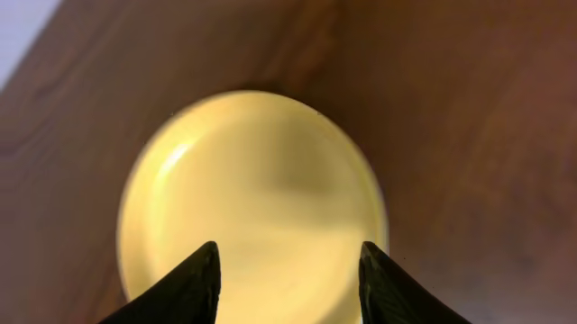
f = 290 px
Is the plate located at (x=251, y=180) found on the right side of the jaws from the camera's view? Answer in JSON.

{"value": false}

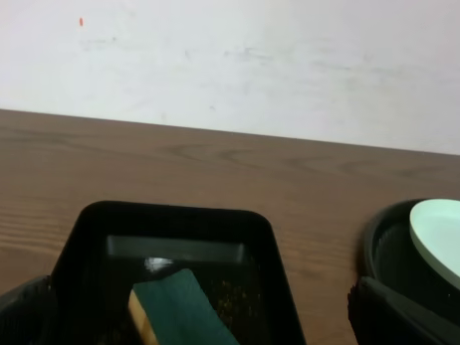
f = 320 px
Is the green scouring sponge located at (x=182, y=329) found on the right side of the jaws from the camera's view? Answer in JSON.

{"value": false}

